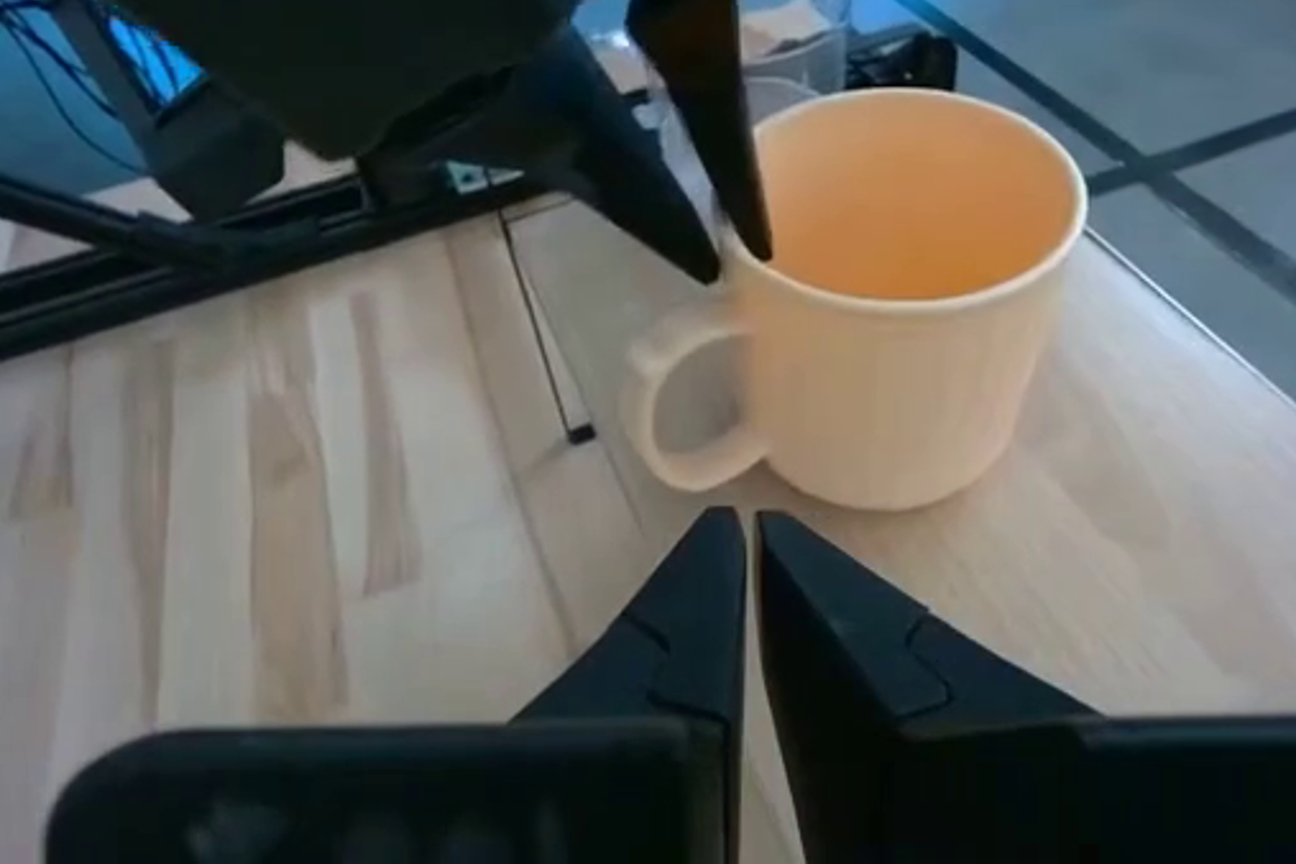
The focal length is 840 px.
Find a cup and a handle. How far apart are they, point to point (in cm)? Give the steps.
Cup: pixel (890, 318), depth ~ 18.3 cm
Handle: pixel (699, 325), depth ~ 20.0 cm
Offset in the image plane ~ 4.2 cm
Depth offset = 20.0 - 18.3 = 1.7 cm
Total distance = sqrt(offset in the image plane**2 + depth offset**2) = sqrt(4.2**2 + 1.7**2) = 4.5 cm
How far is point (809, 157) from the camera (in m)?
0.23
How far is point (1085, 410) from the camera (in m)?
0.26
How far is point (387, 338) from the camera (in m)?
0.53
